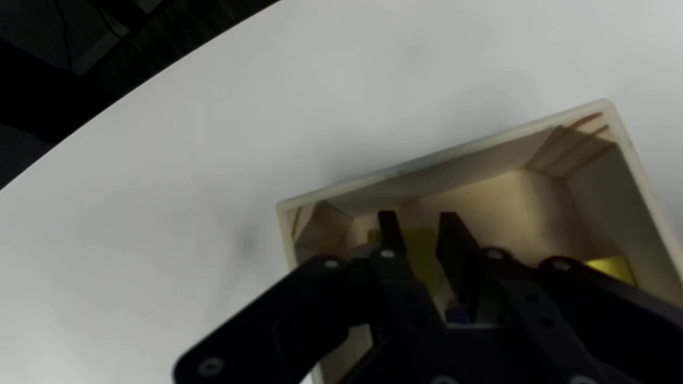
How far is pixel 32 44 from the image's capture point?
134.7 centimetres

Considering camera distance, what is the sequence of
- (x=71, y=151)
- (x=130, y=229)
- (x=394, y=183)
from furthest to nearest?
1. (x=71, y=151)
2. (x=130, y=229)
3. (x=394, y=183)

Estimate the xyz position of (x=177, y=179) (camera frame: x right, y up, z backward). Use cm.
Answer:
(-10.5, 0.9, -24.7)

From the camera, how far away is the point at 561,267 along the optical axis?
11.7 cm

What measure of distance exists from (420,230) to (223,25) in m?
1.20

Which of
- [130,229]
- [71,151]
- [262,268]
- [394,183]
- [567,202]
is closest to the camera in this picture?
[394,183]

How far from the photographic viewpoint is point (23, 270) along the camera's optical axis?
0.26 meters

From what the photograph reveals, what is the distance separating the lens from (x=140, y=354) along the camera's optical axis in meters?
0.23

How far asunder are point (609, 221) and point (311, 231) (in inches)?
4.70

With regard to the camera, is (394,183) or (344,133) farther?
(344,133)

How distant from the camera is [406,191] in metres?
0.18

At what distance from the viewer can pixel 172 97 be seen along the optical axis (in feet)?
0.85

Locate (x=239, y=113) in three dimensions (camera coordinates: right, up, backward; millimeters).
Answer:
(-66, 51, -246)

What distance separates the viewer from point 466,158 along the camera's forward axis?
156mm

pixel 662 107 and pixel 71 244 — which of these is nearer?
pixel 662 107

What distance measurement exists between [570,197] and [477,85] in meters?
0.08

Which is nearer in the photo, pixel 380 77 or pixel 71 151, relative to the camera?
pixel 380 77

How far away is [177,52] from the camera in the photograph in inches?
47.76

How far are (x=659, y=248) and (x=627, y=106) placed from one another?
10.3 cm

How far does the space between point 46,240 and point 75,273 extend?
1.35 inches

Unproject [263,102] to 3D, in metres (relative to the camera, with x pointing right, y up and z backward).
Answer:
(-0.050, 0.057, -0.244)

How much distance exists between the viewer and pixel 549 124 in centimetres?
14.1
